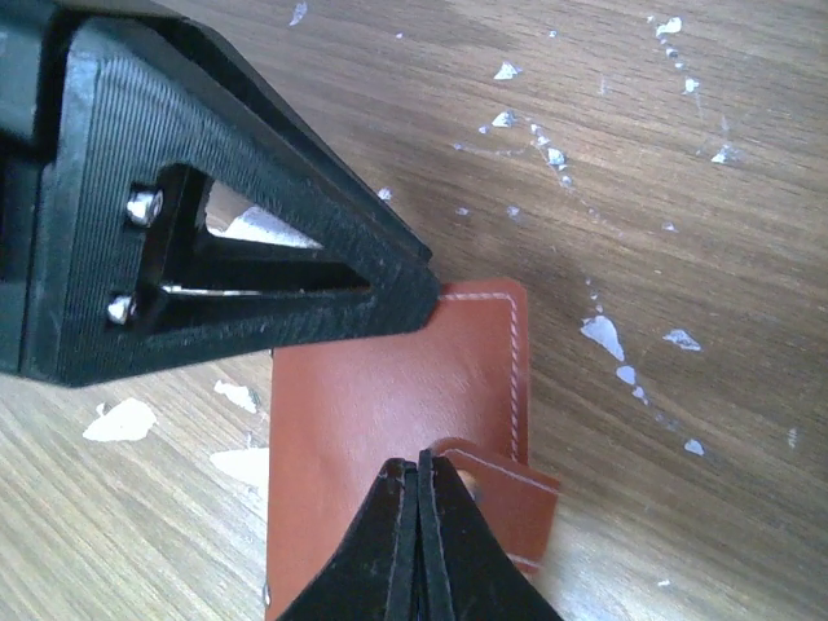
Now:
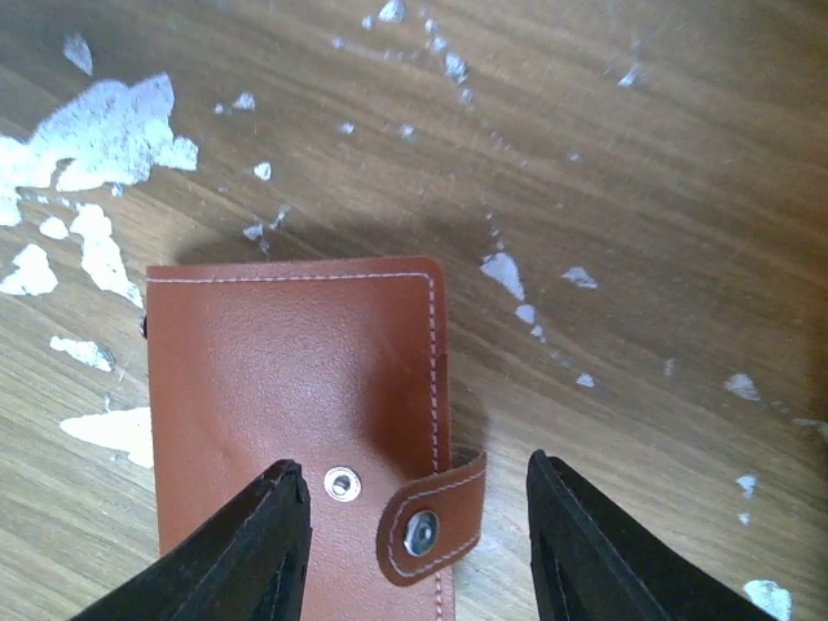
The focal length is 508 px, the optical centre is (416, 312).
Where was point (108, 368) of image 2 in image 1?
[253, 410]
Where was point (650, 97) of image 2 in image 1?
[744, 171]
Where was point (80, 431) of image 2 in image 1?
[225, 465]
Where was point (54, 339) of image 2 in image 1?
[218, 383]
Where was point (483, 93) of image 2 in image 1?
[581, 177]
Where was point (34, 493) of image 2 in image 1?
[182, 518]
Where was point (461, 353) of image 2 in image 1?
[561, 412]
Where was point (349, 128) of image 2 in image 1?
[465, 211]
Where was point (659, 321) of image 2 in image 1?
[774, 386]
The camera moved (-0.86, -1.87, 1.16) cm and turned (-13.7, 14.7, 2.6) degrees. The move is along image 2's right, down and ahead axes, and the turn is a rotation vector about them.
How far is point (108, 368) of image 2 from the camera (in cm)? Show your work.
In image 1: (253, 410)
Lens distortion: small
With the camera's turn undone = (253, 410) rotated by (13.7, -14.7, -2.6) degrees = (100, 302)
Parallax in y = 302 - 368 = -66 px
Pixels from centre = 302 - 312 = -10 px
Depth = (focal length * move down - pixels from centre * move ahead) / parallax = (508 * (-1.87) - (-10) * 1.16) / (-66) = (-949.96 - (-11.6)) / (-66) = -938.36 / (-66) = 14.2 cm
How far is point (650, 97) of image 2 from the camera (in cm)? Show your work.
In image 1: (744, 171)
Lens distortion: small
With the camera's turn undone = (744, 171) rotated by (13.7, -14.7, -2.6) degrees = (595, 43)
Parallax in x = 595 - 650 = -55 px
Pixels from centre = 595 - 416 = 179 px
Depth = (focal length * move right - pixels from centre * move ahead) / parallax = (508 * (-0.86) - 179 * 1.16) / (-55) = (-436.88 - 207.64) / (-55) = -644.52 / (-55) = 11.7 cm
